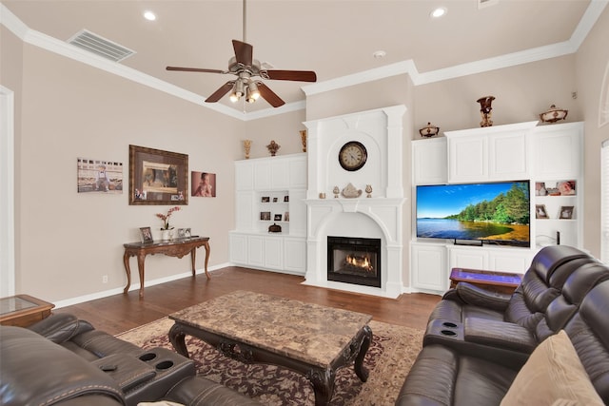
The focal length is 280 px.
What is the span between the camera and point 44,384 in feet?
2.19

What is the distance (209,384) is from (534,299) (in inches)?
89.0

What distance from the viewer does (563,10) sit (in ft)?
10.8

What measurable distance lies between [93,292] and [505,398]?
16.5 ft

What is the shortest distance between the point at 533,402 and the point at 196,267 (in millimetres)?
5709

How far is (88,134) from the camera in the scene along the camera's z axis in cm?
417

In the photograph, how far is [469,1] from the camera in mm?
3129

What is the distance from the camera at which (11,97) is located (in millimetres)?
3359

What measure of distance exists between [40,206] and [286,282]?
3722 mm

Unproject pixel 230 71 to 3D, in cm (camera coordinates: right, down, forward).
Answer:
(-64, -114, 247)

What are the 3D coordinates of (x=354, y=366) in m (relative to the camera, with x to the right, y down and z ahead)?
(0.41, 1.33, 2.31)

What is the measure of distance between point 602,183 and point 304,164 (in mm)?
4208

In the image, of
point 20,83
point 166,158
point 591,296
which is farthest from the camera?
point 166,158

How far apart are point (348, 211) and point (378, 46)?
2495 mm

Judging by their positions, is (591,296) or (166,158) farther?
(166,158)

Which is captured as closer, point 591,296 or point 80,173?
point 591,296

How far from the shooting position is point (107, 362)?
138 centimetres

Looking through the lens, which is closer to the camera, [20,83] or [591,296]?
[591,296]

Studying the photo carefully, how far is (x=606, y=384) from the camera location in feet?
3.40

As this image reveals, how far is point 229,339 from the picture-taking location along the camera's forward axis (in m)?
2.06

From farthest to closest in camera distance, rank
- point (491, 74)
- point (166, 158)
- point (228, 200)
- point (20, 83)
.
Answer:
point (228, 200) → point (166, 158) → point (491, 74) → point (20, 83)

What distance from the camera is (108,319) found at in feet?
11.5

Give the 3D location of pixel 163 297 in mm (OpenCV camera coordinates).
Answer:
(-2166, 1444, 4359)
